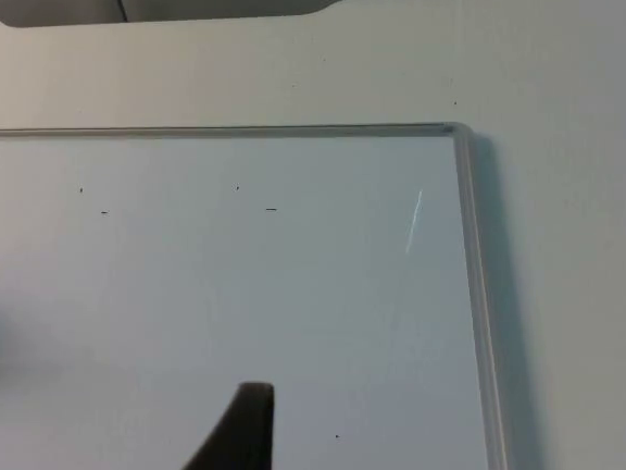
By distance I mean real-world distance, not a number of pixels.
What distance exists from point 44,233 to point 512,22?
494 mm

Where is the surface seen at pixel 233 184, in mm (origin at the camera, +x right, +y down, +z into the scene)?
(-66, -42, 550)

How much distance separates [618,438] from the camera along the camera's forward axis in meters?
0.38

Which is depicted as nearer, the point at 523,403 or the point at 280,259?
the point at 523,403

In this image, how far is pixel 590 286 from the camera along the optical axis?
17.95 inches

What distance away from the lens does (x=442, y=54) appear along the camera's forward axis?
657mm

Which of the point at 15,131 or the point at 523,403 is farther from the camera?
the point at 15,131

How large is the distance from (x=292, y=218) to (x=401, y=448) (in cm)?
20.3

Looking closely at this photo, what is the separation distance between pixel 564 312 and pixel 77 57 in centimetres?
55.0

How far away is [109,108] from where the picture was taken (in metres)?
0.64

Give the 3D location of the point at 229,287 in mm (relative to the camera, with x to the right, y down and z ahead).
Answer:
(-60, 38, 476)

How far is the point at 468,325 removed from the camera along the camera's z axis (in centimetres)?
43.8

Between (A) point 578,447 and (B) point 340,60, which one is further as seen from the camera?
(B) point 340,60

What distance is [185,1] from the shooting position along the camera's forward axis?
0.81 metres

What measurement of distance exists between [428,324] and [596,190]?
0.18 m

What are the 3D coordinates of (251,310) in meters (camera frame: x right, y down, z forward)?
(-0.043, 0.053, 0.460)

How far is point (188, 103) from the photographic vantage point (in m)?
0.64

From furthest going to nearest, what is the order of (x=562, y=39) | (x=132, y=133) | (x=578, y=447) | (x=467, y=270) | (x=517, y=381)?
(x=562, y=39) → (x=132, y=133) → (x=467, y=270) → (x=517, y=381) → (x=578, y=447)

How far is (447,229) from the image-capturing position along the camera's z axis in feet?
1.63

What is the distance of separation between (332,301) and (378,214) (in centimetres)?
8.9

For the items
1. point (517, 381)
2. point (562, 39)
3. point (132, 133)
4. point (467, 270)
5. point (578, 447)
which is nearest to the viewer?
point (578, 447)

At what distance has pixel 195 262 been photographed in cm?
49.4

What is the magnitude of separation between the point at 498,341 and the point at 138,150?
1.143 feet
